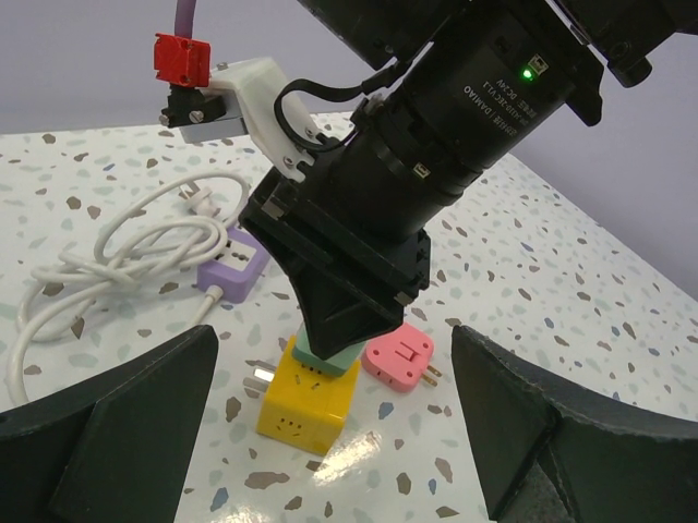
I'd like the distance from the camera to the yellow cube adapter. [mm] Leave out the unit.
290
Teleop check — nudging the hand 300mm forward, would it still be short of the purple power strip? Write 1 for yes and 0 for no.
0
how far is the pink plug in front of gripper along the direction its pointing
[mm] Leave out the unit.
114
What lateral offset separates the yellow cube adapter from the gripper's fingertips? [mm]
left: 25
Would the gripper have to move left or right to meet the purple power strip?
left
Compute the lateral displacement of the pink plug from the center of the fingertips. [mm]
right: 46
